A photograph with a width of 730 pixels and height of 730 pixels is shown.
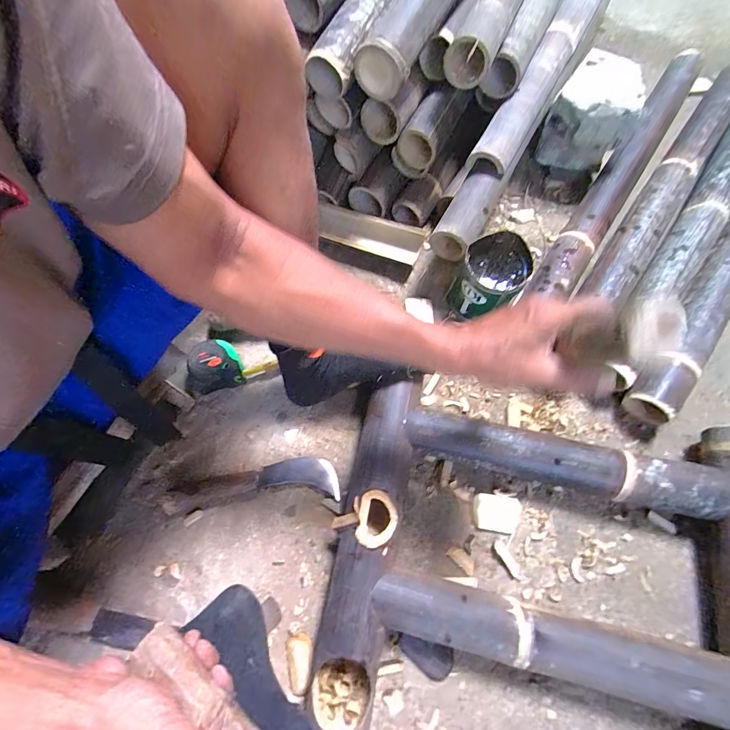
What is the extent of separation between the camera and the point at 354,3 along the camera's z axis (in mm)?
490

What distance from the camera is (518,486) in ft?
1.69

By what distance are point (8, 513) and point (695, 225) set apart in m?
0.93

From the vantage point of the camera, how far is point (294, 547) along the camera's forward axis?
1.686 ft

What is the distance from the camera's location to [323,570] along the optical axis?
0.50 metres

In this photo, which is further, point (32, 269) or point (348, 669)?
point (348, 669)

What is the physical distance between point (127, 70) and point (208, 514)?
1.669ft

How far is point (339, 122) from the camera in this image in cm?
59.8

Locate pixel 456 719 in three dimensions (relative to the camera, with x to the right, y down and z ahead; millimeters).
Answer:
(106, 408, 430)

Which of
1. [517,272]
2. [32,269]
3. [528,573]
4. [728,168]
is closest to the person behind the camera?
[32,269]

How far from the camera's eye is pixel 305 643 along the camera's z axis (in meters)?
0.47

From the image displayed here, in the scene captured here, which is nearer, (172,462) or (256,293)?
(256,293)

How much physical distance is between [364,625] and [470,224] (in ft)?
1.79

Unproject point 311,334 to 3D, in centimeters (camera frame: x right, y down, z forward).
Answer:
(-4.8, -2.7, 33.4)

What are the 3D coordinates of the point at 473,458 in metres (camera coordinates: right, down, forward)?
(0.145, 0.125, 0.497)

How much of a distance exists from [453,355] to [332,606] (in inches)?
12.71

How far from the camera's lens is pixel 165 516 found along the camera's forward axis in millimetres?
522

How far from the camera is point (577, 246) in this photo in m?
0.59

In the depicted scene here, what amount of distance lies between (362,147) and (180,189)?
0.48m

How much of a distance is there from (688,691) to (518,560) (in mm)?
183

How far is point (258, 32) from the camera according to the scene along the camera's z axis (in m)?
0.26

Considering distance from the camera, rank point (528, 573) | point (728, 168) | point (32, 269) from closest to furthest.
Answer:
1. point (32, 269)
2. point (528, 573)
3. point (728, 168)

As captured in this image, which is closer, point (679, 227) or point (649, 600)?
point (649, 600)
